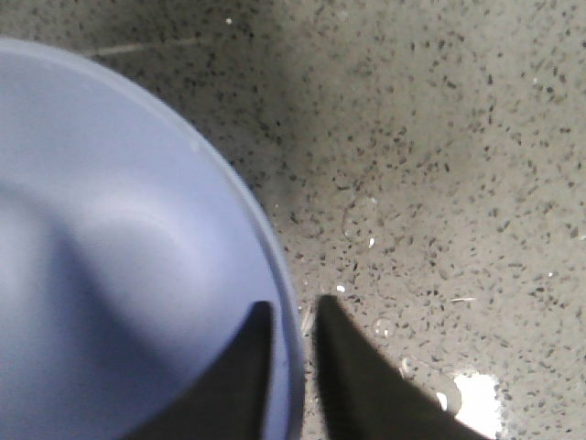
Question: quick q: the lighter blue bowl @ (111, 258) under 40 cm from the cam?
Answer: yes

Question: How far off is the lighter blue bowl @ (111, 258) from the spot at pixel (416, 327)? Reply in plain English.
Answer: I'd say 11.8 cm.

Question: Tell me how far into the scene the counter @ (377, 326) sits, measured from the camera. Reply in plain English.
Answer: The camera is 17.2 cm from the counter @ (377, 326).

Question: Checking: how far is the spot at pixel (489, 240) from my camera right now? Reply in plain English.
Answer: Somewhere near 16.6 cm.

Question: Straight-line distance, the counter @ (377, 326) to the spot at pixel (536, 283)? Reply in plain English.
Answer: About 6.0 cm.

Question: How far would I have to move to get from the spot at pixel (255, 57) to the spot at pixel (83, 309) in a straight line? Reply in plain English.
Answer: It comes to 11.3 cm.

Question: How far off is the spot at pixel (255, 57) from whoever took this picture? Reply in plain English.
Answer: Around 17.0 cm.

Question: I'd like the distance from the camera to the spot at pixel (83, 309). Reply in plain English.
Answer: Around 16.6 cm.

